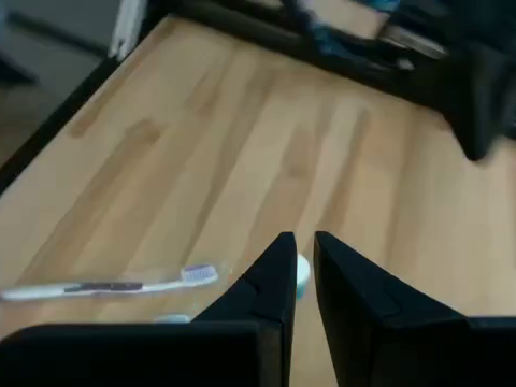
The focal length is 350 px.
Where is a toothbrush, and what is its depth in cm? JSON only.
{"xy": [199, 275], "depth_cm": 31.2}
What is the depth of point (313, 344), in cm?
30.4
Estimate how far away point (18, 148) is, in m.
0.353
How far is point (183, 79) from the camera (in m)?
0.436
